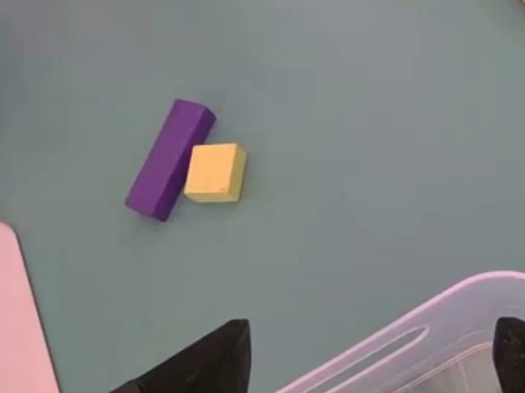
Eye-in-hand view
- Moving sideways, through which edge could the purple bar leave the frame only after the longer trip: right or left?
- Right
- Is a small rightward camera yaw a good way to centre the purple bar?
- No
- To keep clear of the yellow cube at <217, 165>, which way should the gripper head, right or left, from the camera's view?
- Right
